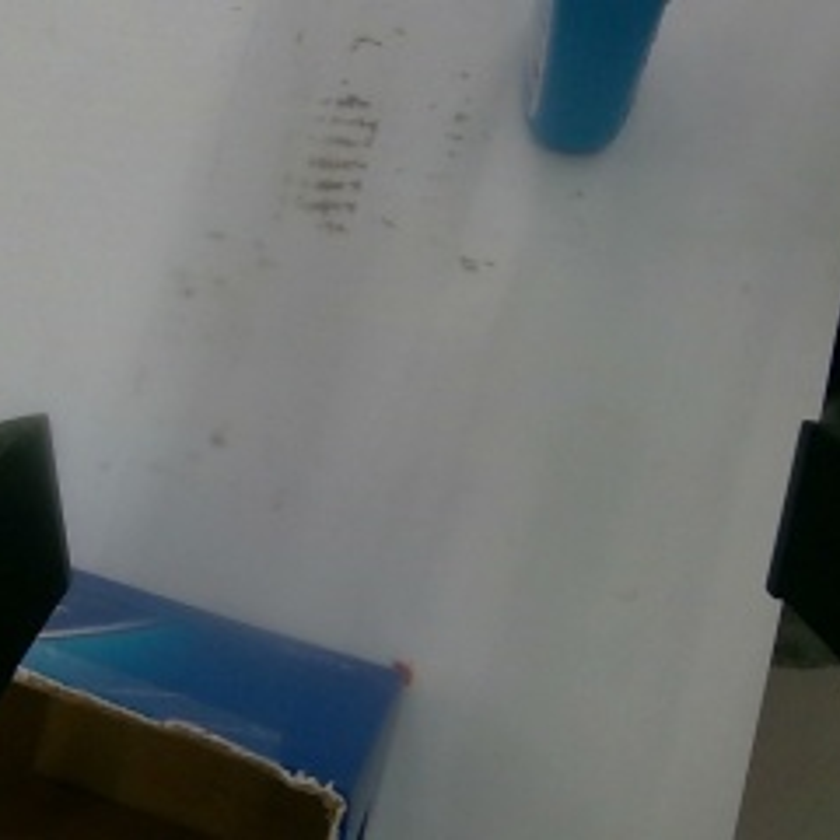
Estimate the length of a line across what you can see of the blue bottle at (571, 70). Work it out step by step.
Real span ≈ 4.0 cm
Edge pixels: (534, 64), (634, 80)
Apparent span = √((634 - 534)² + (80 - 64)²) = 101 px
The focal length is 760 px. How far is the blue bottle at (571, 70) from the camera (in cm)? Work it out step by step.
Depth = focal length × real span / apparent span = 760 × 4.0 / 101 = 30.1 cm
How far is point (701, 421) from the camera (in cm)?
33.3
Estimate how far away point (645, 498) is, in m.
0.332
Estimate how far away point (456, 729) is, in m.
0.329
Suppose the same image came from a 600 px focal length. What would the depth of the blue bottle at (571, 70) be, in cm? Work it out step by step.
Depth = focal length × real span / apparent span = 600 × 4.0 / 101 = 23.8 cm
